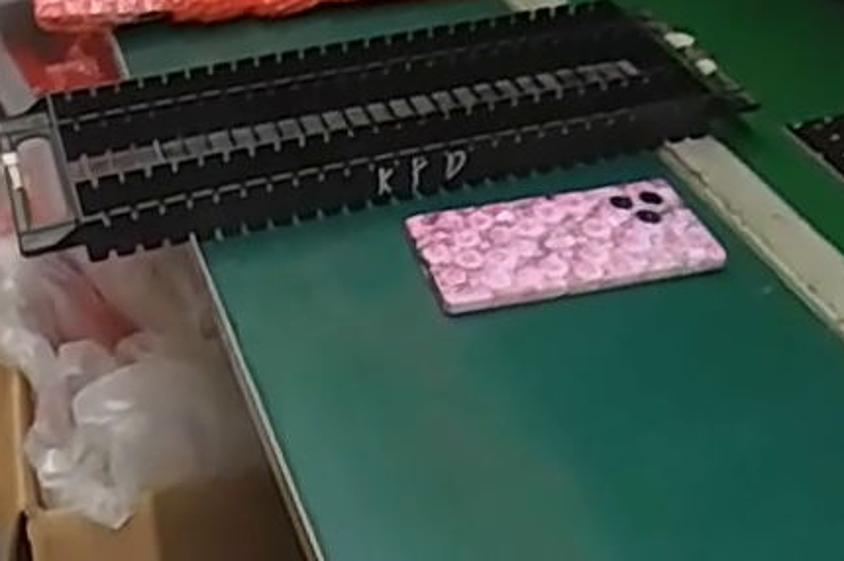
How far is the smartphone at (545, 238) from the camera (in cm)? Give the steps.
Edge pixels: (424, 267), (702, 223)
Real size parallel to the image plane ≈ 15.8 cm
Apparent size = √((702 - 424)² + (267 - 223)²) = 281 px
Focal length ≈ 1110 px
Depth = focal length · real size / apparent size = 1110 · 15.8 / 281 = 62.4 cm
